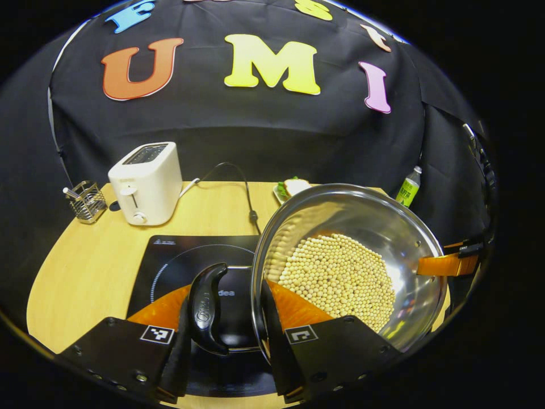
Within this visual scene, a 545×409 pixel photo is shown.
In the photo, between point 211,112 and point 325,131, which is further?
point 325,131

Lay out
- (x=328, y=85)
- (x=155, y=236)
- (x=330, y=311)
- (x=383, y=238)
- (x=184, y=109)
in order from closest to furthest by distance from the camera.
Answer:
(x=330, y=311), (x=383, y=238), (x=155, y=236), (x=184, y=109), (x=328, y=85)

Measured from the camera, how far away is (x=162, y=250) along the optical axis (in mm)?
256

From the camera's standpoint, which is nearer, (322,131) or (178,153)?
(178,153)

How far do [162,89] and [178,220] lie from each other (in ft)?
1.551

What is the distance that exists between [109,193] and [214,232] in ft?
1.311

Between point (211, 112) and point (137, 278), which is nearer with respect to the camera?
point (137, 278)

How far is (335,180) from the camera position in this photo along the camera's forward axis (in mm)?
777

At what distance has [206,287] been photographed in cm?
10.7

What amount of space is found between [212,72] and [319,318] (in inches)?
25.58

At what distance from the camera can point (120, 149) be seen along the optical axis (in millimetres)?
437

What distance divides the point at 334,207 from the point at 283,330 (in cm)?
18.0

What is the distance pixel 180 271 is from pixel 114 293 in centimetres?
14.7

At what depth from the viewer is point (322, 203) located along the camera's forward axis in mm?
209

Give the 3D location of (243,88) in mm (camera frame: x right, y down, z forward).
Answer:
(-68, -416, 461)

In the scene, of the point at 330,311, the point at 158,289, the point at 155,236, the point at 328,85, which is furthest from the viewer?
the point at 328,85

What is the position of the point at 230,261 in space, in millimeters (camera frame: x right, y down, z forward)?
(-64, 103, 272)

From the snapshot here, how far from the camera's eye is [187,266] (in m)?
0.242

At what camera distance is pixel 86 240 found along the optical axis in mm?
244

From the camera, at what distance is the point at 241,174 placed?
0.635 meters

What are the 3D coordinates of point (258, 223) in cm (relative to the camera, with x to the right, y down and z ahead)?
(-3.4, 5.1, 42.7)

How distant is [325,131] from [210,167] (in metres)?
0.457

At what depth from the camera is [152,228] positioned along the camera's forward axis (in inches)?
13.44
